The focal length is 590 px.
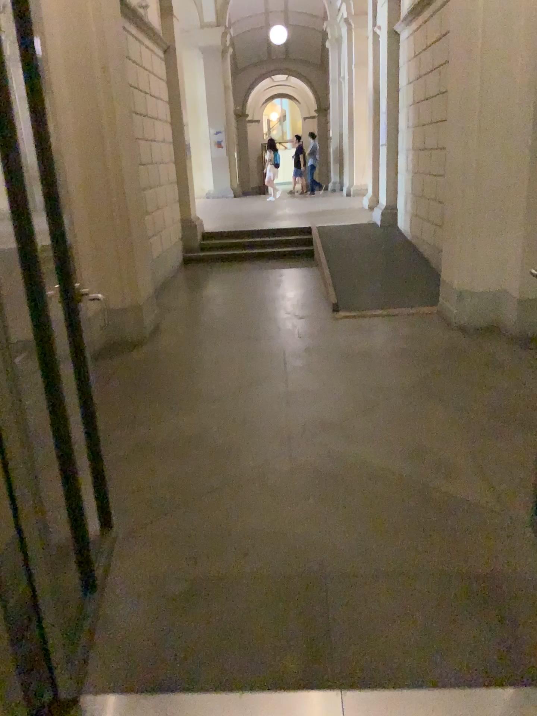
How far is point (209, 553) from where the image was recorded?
7.59ft

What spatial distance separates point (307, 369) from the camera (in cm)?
427

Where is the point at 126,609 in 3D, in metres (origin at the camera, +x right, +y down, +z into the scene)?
(-0.49, 0.90, 2.06)

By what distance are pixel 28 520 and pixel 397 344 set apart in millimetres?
3515

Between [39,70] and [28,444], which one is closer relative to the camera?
[28,444]

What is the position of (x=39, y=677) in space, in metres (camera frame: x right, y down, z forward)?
(-0.66, 0.94, 1.71)

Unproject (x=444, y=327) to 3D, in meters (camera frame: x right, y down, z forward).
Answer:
(1.48, -0.19, 4.96)

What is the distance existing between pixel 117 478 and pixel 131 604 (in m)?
0.91

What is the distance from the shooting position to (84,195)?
186 inches

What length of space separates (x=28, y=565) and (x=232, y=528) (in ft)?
3.36

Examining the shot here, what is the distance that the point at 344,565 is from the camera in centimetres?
221

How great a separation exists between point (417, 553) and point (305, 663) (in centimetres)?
66

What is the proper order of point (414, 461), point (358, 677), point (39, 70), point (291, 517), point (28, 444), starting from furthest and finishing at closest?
point (414, 461) → point (291, 517) → point (39, 70) → point (358, 677) → point (28, 444)

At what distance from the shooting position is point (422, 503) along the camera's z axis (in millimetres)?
2564

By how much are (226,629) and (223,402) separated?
1947mm

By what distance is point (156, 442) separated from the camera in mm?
3314

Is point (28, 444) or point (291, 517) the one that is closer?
point (28, 444)

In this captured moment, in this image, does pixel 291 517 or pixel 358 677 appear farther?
pixel 291 517

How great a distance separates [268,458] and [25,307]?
1.76 m

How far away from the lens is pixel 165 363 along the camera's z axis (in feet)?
14.9

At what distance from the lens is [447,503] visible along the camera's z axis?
2553mm

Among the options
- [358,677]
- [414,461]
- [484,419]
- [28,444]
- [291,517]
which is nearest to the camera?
[28,444]

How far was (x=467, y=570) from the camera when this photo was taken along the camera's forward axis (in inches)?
84.5
